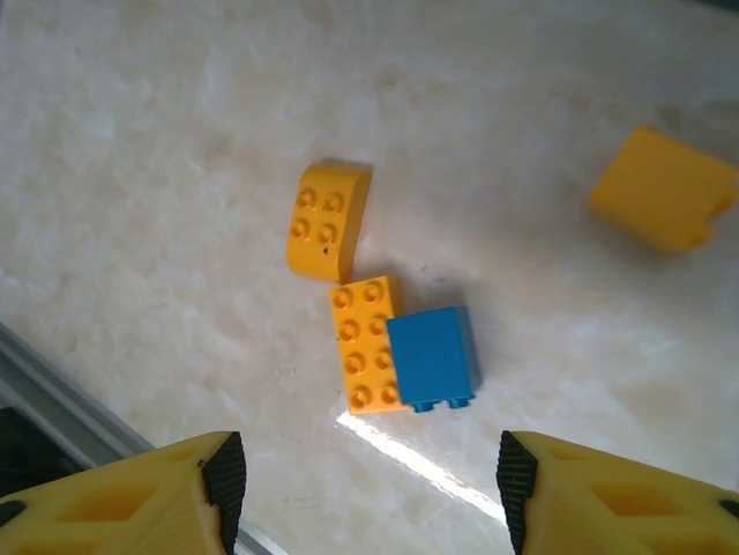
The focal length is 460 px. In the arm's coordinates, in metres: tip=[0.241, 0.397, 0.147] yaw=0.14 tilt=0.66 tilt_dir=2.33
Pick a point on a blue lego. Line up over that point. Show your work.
Blue lego: pixel (437, 367)
Spot straight below the gripper: (473, 383)
Error right in the image: about -0.015 m
Error up in the image: about 0.006 m
Image right, in the arm's axes = (cos(yaw), sin(yaw)) = (cos(0.14), sin(0.14)) = (0.990, 0.140)
Image up, in the arm's axes = (-sin(yaw), cos(yaw)) = (-0.140, 0.990)
Move = error right * image right + error up * image up = -0.015 * (0.990, 0.140) + 0.006 * (-0.140, 0.990) = (-0.016, 0.004) m
New position = tip + move = (0.241, 0.397) + (-0.016, 0.004) = (0.225, 0.401) m
Distance to move = sqrt((-0.016)^2 + 0.004^2) = 0.016 m
Already lined up (within 0.02 m)? 0.016 < 0.02, so yes
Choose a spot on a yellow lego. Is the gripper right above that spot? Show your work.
Yellow lego: pixel (661, 191)
Spot straight below the gripper: (473, 383)
Error right in the image: about 0.070 m
Error up in the image: about 0.073 m
Image right, in the arm's axes = (cos(yaw), sin(yaw)) = (cos(0.14), sin(0.14)) = (0.990, 0.140)
Image up, in the arm's axes = (-sin(yaw), cos(yaw)) = (-0.140, 0.990)
Move = error right * image right + error up * image up = 0.070 * (0.990, 0.140) + 0.073 * (-0.140, 0.990) = (0.059, 0.082) m
New position = tip + move = (0.241, 0.397) + (0.059, 0.082) = (0.300, 0.479) m
Distance to move = sqrt(0.059^2 + 0.082^2) = 0.101 m
Lined up (within 0.02 m)? 0.101 >= 0.02, so no
